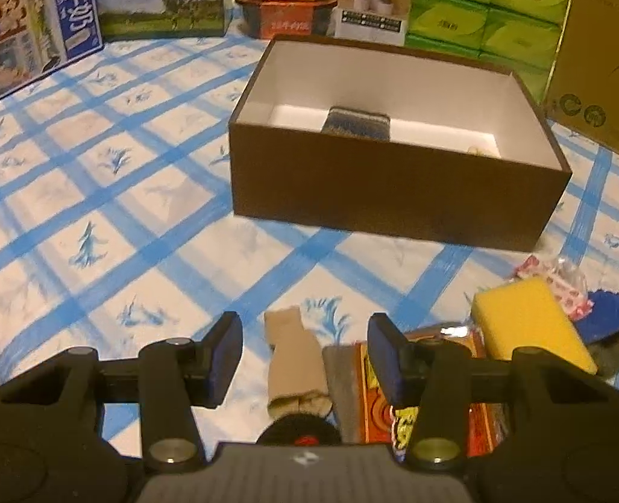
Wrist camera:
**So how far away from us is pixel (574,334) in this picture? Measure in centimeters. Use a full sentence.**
In this image, the depth of pixel (574,334) is roughly 31.3cm.

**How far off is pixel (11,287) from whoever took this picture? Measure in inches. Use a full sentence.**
Pixel (11,287) has a depth from the camera of 15.3in.

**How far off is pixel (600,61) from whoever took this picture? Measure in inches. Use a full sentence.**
The z-distance from the camera to pixel (600,61) is 22.1in.

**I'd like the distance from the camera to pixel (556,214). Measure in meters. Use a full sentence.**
Along the camera's viewing axis, pixel (556,214) is 0.515m out.

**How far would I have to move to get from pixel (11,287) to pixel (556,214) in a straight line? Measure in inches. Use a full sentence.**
From pixel (11,287) to pixel (556,214) it is 25.3in.

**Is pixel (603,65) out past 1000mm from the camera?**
no

